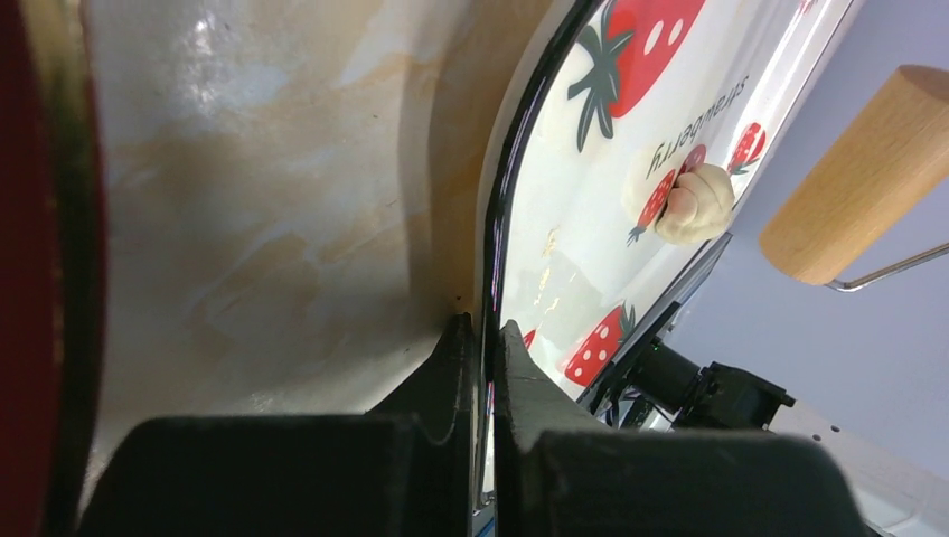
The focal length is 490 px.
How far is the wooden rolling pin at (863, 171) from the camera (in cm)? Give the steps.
True size ≈ 4.0 cm
Endpoints: (832, 145), (909, 209)
Apparent size = √((909 − 832)² + (209 − 145)²) = 100 px
Distance = focal length × true size / apparent size = 490 × 4.0 / 100 = 19.6 cm
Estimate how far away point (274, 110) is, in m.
0.066
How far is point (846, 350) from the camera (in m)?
0.706
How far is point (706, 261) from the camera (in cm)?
64.4
